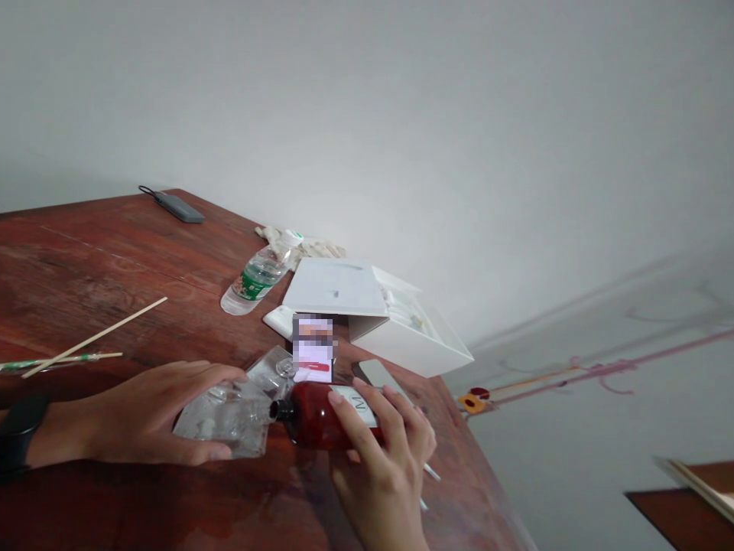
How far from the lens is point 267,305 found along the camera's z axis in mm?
462

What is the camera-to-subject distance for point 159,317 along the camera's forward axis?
277mm

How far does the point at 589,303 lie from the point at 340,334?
142.0 centimetres

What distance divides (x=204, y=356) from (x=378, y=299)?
0.364 meters

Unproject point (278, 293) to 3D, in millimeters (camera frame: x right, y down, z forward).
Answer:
(-200, 58, 524)

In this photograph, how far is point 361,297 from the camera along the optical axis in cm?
53.7

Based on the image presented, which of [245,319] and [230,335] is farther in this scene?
[245,319]

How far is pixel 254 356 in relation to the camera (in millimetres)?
338

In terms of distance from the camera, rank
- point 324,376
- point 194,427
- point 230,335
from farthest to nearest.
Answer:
1. point 324,376
2. point 230,335
3. point 194,427

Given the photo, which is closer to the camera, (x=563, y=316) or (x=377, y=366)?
(x=377, y=366)

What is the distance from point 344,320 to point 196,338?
0.359 meters

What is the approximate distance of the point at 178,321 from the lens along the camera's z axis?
0.295 m

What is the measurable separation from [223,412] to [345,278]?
44.6cm

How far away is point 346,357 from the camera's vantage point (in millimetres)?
484

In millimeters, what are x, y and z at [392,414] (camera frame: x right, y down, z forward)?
(21, 170, 240)

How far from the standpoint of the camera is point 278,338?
40.3 centimetres

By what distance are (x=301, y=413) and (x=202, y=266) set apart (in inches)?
16.09

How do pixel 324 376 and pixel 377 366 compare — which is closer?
pixel 324 376

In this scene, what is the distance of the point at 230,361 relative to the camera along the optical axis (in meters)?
0.304

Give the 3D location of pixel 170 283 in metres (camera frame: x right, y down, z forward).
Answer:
(-0.336, 0.021, 0.336)

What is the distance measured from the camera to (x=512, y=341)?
1592 millimetres

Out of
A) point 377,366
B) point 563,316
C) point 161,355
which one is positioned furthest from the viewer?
point 563,316

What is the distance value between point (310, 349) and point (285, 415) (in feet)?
0.636
